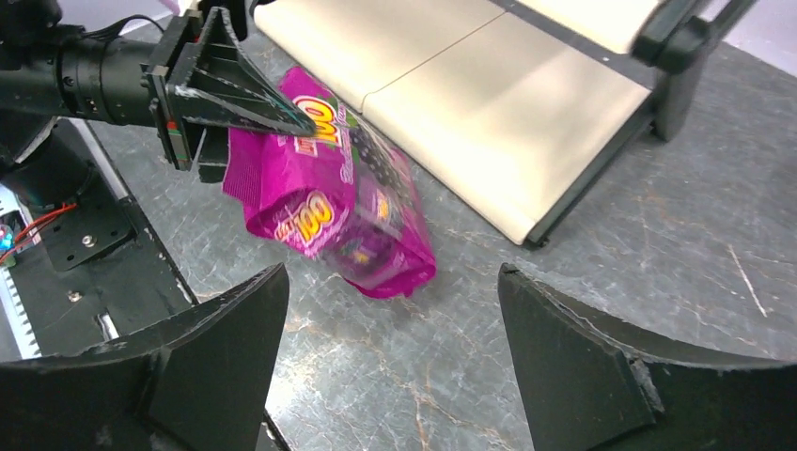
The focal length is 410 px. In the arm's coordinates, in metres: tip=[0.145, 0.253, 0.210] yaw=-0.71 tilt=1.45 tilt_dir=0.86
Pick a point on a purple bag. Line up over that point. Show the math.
Purple bag: at (324, 192)
Going straight down, the gripper lands at: (396, 382)
Error right in the image ≈ -0.040 m
Error up in the image ≈ 0.075 m
Image right, in the arm's axes = (cos(yaw), sin(yaw)) = (cos(-0.71), sin(-0.71)) = (0.758, -0.652)
Image up, in the arm's axes = (-sin(yaw), cos(yaw)) = (0.652, 0.758)
Move = error right × image right + error up × image up = -0.040 × (0.758, -0.652) + 0.075 × (0.652, 0.758) = (0.019, 0.083) m
Target = tip + move = (0.145, 0.253) + (0.019, 0.083) = (0.164, 0.336) m
Length of the move = √(0.019² + 0.083²) = 0.085 m
Lined up to begin with (within 0.02 m)? 0.085 ≥ 0.02, so no
